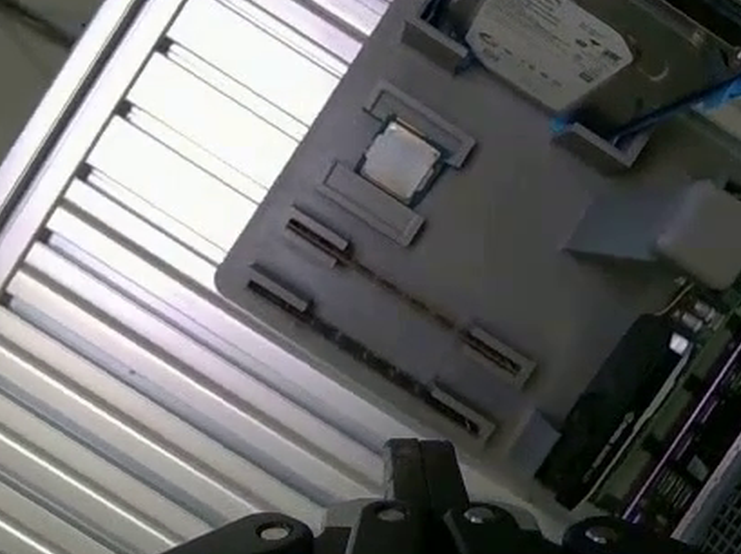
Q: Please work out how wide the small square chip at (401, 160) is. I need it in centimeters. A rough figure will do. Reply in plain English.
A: 3 cm wide.
